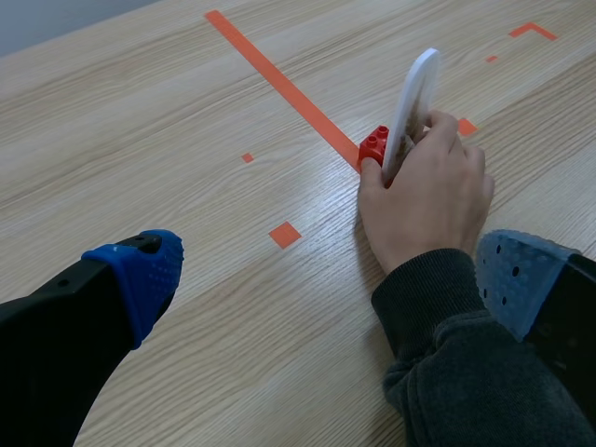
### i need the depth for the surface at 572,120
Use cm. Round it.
37 cm.

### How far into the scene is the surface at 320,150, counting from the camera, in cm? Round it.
35 cm.

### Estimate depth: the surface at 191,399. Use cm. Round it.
24 cm.

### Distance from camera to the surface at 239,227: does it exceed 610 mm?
Nope.

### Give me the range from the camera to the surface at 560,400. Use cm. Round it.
16 cm.

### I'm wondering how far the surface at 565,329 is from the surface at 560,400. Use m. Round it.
0.11 m.

